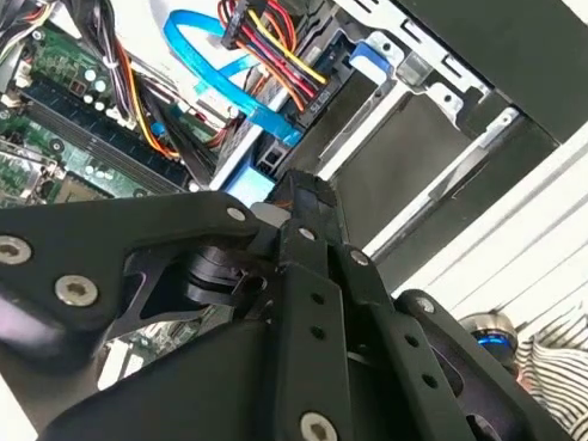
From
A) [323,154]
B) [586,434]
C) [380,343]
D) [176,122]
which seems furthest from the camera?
[586,434]

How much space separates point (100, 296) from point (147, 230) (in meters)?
0.02

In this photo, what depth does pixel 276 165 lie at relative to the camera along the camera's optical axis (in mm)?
230

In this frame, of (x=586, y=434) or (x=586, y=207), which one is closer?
(x=586, y=207)

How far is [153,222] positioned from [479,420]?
0.08 m

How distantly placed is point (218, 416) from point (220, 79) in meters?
0.16

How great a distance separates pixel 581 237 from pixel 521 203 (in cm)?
7.2

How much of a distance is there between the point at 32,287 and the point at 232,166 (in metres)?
0.18

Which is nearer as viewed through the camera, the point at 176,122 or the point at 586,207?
the point at 176,122

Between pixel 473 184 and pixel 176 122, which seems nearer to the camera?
pixel 473 184

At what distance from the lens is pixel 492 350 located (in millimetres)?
466

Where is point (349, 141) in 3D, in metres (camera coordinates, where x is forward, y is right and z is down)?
(0.222, 0.025, -0.036)

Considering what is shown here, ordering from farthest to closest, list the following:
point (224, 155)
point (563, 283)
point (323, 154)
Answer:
point (563, 283) > point (224, 155) > point (323, 154)

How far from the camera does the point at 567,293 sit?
18.74 inches

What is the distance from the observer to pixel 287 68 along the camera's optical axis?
20.3cm

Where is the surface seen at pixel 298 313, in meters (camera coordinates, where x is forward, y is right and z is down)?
(0.084, 0.001, 0.016)

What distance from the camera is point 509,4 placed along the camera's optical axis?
17.4 centimetres

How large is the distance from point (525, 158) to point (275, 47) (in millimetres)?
116

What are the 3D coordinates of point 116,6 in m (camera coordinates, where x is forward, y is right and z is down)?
(0.331, -0.126, -0.152)

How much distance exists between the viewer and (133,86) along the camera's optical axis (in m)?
0.29

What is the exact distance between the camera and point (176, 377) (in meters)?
0.07

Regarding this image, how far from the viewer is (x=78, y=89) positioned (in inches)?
13.30

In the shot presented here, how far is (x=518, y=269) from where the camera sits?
461 mm
